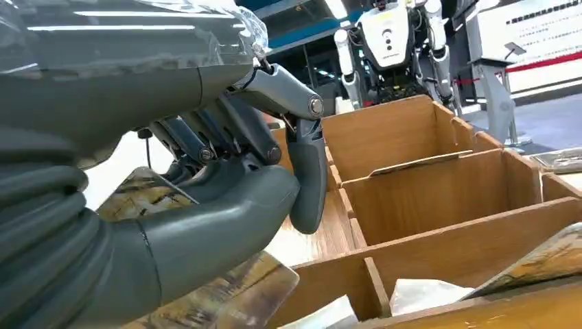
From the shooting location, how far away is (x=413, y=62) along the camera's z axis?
1696 millimetres

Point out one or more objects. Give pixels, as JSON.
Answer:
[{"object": "wooden dividers", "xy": [425, 206]}, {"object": "brown patterned card", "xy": [234, 297]}]

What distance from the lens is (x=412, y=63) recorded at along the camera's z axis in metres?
1.702
